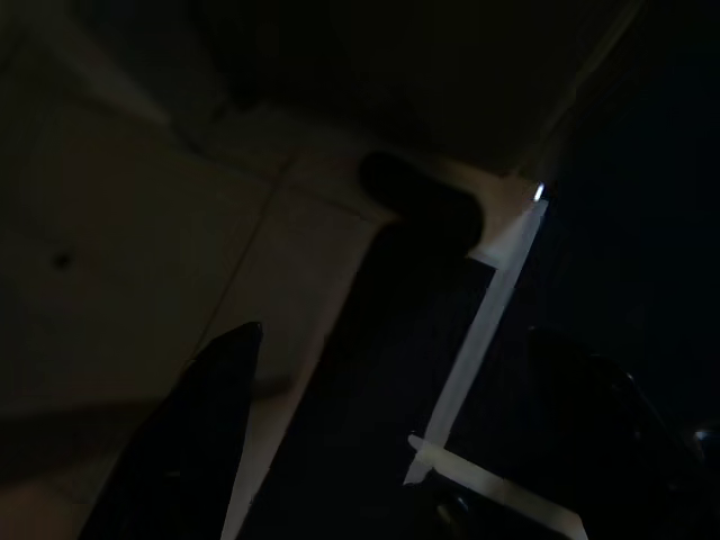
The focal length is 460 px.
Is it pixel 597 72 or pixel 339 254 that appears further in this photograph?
pixel 339 254

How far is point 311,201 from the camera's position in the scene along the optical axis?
0.58m

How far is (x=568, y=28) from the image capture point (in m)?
0.30

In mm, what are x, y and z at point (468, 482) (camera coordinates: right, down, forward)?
(112, 230, 488)

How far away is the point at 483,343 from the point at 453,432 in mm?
104

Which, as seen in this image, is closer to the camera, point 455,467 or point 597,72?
point 597,72

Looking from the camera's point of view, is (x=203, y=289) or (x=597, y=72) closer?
(x=597, y=72)

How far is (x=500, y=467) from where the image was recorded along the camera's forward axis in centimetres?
49.0

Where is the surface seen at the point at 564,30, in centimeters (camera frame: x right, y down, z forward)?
(13.2, -15.6, 30.0)

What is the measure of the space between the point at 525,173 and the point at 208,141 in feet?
1.33

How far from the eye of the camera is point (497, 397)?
0.51m

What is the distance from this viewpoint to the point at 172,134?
57.9cm

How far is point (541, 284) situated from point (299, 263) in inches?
11.42

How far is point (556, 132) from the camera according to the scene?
1.365ft

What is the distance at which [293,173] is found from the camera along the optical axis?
1.944ft

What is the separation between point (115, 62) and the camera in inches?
16.59

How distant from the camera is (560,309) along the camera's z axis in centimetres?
52.7

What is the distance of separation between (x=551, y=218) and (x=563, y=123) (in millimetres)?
172

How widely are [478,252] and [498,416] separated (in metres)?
0.19

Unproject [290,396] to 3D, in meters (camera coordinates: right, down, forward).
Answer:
(-0.084, 0.148, 0.523)

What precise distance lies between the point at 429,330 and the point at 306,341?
5.71 inches
